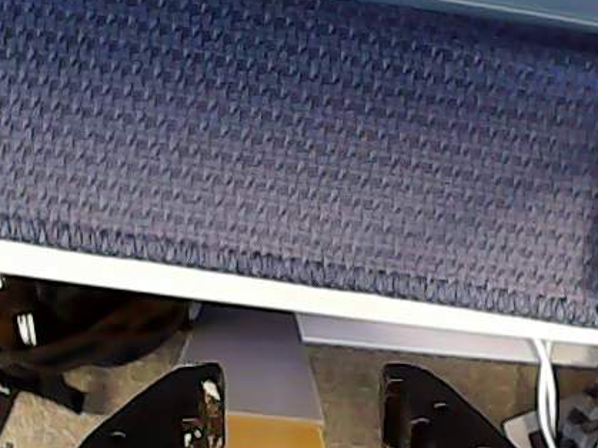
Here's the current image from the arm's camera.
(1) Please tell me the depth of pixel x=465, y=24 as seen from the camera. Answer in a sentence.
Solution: The depth at pixel x=465, y=24 is 26.7 centimeters.
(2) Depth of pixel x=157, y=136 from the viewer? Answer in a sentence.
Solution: The z-distance from the camera to pixel x=157, y=136 is 26.8 centimeters.
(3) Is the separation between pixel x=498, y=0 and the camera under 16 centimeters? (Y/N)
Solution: N.
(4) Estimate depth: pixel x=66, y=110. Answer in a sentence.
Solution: The range from the camera to pixel x=66, y=110 is 26.5 centimeters.
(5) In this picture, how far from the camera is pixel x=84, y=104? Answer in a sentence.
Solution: The camera's distance to pixel x=84, y=104 comes out to 26.5 centimeters.
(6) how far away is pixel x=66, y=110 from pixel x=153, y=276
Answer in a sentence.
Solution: Pixel x=66, y=110 lies at a distance from pixel x=153, y=276 of about 5.5 centimeters.
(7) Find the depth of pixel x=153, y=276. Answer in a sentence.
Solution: Relative to the camera, pixel x=153, y=276 sits at a depth of 28.1 centimeters.
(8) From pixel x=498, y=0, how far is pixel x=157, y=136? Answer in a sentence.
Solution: A straight line from pixel x=498, y=0 to pixel x=157, y=136 would be 10.4 centimeters long.
